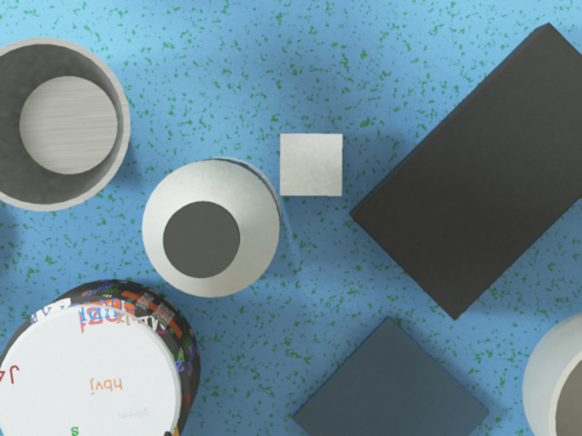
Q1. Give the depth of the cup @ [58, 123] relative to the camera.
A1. The picture puts the cup @ [58, 123] at a depth of 101.3 cm.

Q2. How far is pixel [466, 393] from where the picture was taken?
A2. Relative to the camera, pixel [466, 393] sits at a depth of 101.2 cm.

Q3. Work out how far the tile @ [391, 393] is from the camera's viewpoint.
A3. The distance between the lens and the tile @ [391, 393] is 101.2 cm.

